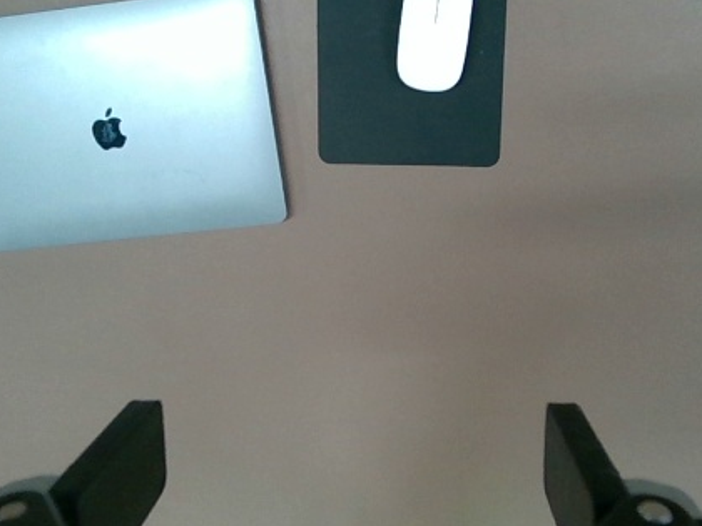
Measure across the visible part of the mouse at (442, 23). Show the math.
True size ≈ 5.6 cm
Opposite edges: (402, 18), (468, 27)
Size in the image = √((468 - 402)² + (27 - 18)²) = 67 px
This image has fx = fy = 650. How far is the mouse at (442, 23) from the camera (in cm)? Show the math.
Depth = focal length × true size / size in the image = 650 × 5.6 / 67 = 54.3 cm
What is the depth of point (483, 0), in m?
0.56
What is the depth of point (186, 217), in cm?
60.5
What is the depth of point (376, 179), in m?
0.60
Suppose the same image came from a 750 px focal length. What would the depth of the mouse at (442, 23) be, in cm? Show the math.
Depth = focal length × true size / size in the image = 750 × 5.6 / 67 = 62.7 cm
